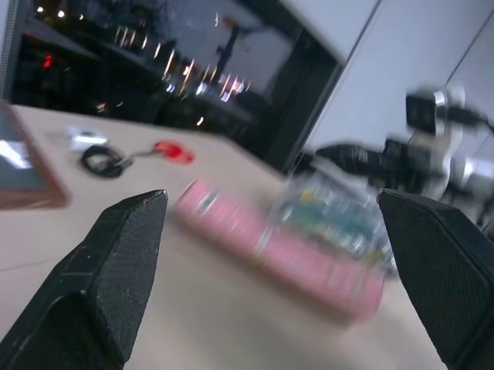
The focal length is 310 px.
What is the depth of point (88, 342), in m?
0.06
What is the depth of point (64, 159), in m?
0.43
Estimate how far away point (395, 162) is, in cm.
32.2
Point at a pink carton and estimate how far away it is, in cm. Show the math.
Pixel: (333, 279)
Endpoints: (179, 199), (379, 302)
Apparent span = √((379 − 179)² + (302 − 199)²) = 225 px
Real span ≈ 28.0 cm
Distance = focal length × real span / apparent span = 310 × 28.0 / 225 = 38.6 cm
